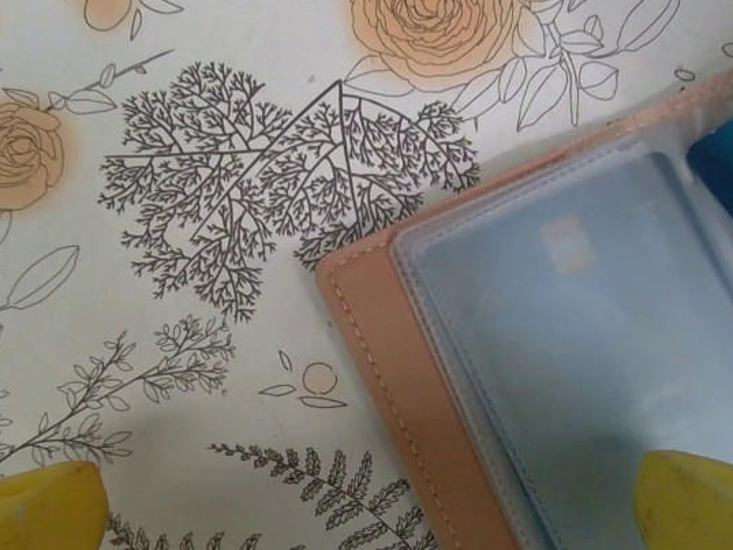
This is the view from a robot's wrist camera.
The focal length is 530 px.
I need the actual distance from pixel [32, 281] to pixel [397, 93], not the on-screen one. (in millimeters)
95 millimetres.

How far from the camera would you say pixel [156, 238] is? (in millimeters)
121 millimetres.

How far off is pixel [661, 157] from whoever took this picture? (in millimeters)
119 millimetres.

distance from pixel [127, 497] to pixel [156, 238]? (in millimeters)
58 millimetres.

